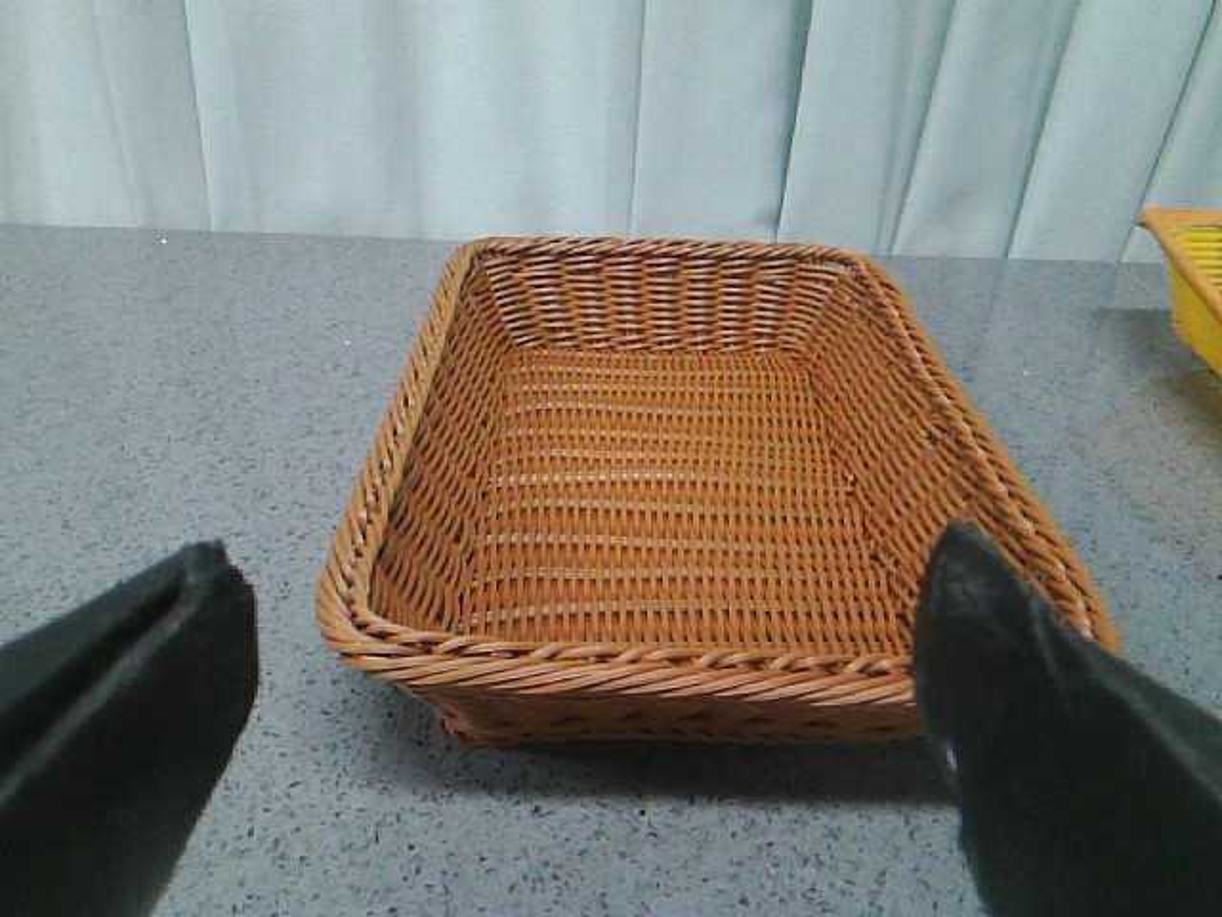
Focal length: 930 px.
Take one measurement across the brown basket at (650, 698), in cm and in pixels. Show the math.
Physical size ≈ 24.2 cm
Edge pixels: (354, 494), (1026, 484)
Size in pixels = √((1026 − 354)² + (494 − 484)²) = 672 px
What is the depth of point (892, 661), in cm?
26.4
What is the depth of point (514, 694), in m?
0.256
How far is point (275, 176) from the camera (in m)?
0.687
